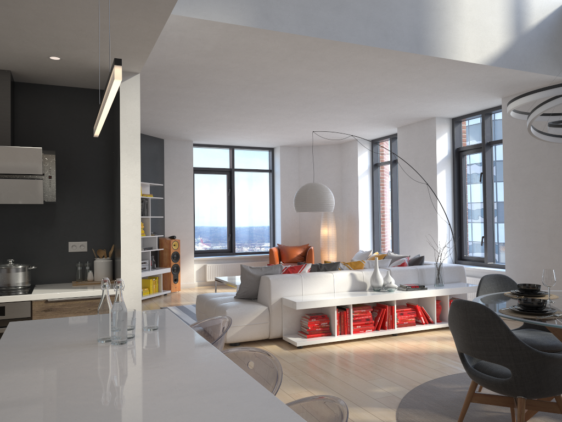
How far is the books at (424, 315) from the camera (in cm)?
591.1
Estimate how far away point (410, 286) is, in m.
5.859
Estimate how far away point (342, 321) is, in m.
5.449
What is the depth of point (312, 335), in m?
5.365
